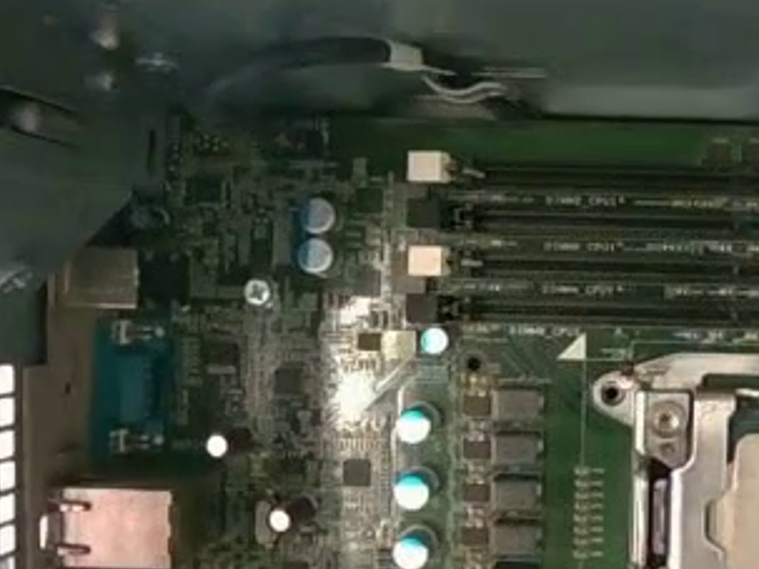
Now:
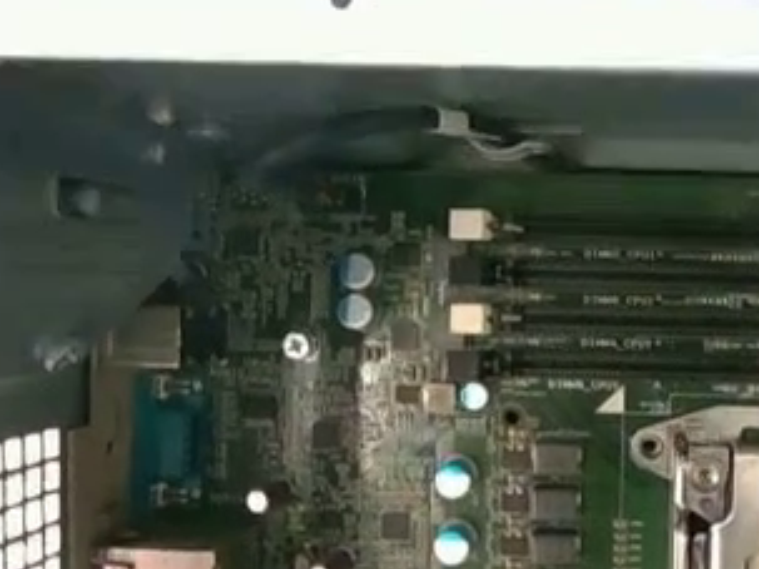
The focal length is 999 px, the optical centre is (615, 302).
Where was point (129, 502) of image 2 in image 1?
[88, 445]
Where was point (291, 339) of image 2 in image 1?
[253, 286]
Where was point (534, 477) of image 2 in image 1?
[496, 423]
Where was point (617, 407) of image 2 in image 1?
[578, 353]
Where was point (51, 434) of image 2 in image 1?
[5, 371]
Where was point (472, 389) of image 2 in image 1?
[432, 335]
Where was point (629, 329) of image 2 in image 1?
[591, 275]
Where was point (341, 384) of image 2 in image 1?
[303, 330]
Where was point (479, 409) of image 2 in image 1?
[440, 355]
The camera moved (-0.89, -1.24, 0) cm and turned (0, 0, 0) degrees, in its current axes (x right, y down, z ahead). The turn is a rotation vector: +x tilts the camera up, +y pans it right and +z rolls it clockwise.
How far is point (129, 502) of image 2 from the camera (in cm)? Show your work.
Same point in image 1: (88, 445)
Lens distortion: small
Corrected for the turn = (88, 445) rotated by (0, 0, 0) degrees = (88, 445)
Shift in y = 445 - 502 = -57 px
Pixels from centre = 445 - 302 = 143 px
Depth = (focal length × move down - pixels from centre × move ahead) / shift = (999 × (-1.24) - 143 × 0) / (-57) = (-1238.76 - 0) / (-57) = -1238.76 / (-57) = 21.7 cm
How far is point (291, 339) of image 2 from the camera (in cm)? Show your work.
Same point in image 1: (253, 286)
Lens distortion: small
Corrected for the turn = (253, 286) rotated by (0, 0, 0) degrees = (253, 286)
Shift in y = 286 - 339 = -53 px
Pixels from centre = 286 - 302 = -16 px
Depth = (focal length × move down - pixels from centre × move ahead) / shift = (999 × (-1.24) - (-16) × 0) / (-53) = (-1238.76 - 0) / (-53) = -1238.76 / (-53) = 23.4 cm
